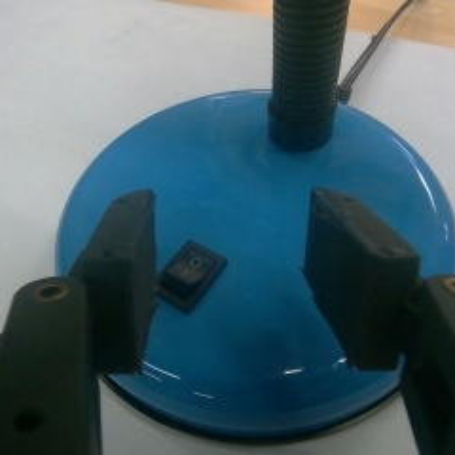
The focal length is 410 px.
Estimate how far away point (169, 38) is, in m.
0.260
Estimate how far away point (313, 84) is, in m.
0.135
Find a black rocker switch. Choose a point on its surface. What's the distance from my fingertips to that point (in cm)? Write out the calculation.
Where the fingertips would meet: at (234, 259), depth ≈ 11.2 cm
Black rocker switch: at (186, 277), depth ≈ 12.5 cm
Ahead = object depth − fingertip depth = 12.5 − 11.2 = 1.3 cm
Right of the fingertips ≈ -1.3 cm
Down from the fingertips ≈ 0.7 cm
Total distance = √(ahead² + right² + down²) = √(1.3² + (-1.3)² + 0.7²) = 2.0 cm
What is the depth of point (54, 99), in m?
0.232
